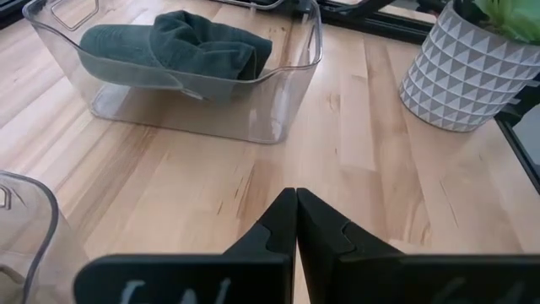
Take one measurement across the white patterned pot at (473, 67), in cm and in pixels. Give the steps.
Actual size ≈ 12.0 cm
Edges: (442, 127), (494, 34)
Size in pixels = √((494 - 442)² + (127 - 34)²) = 107 px
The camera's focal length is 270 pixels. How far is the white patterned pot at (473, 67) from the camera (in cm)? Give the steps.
Depth = focal length × actual size / size in pixels = 270 × 12.0 / 107 = 30.3 cm
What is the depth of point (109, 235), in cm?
21.4
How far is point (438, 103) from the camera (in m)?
0.349
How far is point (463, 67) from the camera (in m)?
0.311
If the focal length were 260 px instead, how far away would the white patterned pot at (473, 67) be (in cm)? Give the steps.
Depth = focal length × actual size / size in pixels = 260 × 12.0 / 107 = 29.2 cm
